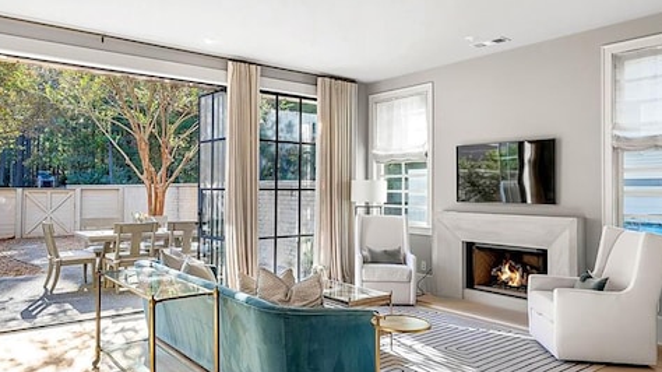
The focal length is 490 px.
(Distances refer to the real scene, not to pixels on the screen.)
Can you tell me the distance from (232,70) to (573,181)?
151 inches

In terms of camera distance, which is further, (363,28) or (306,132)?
(306,132)

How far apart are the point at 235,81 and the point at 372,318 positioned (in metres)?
3.72

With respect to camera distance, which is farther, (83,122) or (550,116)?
(83,122)

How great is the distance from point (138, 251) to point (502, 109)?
4735 millimetres

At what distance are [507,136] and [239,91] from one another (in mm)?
3075

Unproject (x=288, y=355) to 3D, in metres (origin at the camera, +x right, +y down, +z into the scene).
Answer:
(-0.23, 0.92, 2.61)

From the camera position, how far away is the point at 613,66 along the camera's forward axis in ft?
15.6

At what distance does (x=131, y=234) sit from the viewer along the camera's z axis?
6.10 m

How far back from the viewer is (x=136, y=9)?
4.14 meters

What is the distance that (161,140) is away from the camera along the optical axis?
9677 mm

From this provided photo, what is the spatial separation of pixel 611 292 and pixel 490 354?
3.31 feet

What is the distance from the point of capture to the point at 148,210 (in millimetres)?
9756

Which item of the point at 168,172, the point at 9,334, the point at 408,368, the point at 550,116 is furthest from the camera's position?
the point at 168,172

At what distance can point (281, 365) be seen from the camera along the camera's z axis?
2.63m

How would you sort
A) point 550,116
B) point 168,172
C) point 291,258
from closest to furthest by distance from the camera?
point 550,116 → point 291,258 → point 168,172

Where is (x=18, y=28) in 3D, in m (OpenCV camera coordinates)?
(-2.79, -1.40, 4.35)

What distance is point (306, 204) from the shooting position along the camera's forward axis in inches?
261

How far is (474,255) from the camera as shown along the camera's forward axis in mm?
5909

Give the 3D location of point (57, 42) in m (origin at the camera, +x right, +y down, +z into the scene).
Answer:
(-2.55, -1.33, 4.55)

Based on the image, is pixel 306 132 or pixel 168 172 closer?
pixel 306 132

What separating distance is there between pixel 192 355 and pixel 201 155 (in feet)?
10.7

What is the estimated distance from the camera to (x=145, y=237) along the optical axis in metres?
6.69
